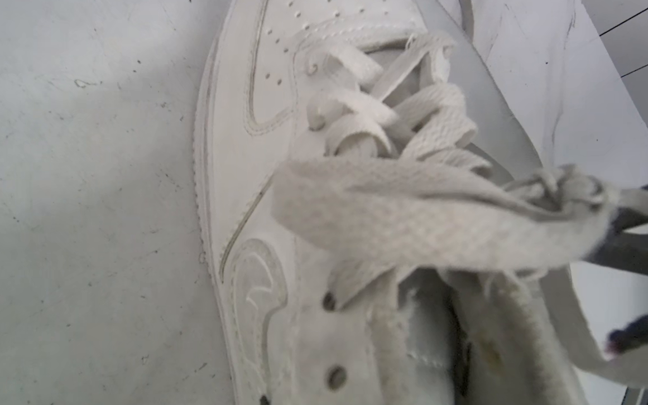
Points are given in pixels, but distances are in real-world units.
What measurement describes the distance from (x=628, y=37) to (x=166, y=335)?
2.151ft

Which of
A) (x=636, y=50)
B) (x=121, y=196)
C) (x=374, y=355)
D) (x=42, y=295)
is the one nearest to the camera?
(x=374, y=355)

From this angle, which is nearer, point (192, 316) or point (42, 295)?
point (42, 295)

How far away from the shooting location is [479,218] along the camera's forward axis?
0.067m

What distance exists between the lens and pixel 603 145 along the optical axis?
42.7 cm

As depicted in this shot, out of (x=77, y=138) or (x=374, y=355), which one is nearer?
(x=374, y=355)

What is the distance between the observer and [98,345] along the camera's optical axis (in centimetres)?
12.4

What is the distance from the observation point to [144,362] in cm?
13.1

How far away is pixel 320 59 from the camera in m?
0.115

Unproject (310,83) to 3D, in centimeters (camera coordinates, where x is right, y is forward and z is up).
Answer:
(-0.5, 11.4, 3.3)

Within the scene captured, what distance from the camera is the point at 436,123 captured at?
0.319 ft

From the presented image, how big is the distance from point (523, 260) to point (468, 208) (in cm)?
1.3

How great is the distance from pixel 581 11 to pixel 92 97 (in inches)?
21.71

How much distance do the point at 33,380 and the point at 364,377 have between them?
116 millimetres

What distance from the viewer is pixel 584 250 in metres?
0.074

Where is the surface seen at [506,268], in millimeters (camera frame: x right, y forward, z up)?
(31, 69, -11)

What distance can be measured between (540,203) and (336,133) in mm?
43

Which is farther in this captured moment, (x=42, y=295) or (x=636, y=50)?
(x=636, y=50)

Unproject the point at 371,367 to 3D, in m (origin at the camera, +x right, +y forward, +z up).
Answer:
(0.007, 0.061, -0.025)

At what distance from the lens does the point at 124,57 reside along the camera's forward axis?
15.2 centimetres

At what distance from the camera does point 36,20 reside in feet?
0.442

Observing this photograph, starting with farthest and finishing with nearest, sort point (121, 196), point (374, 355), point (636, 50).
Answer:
point (636, 50) > point (121, 196) > point (374, 355)

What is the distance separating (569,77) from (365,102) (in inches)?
16.18
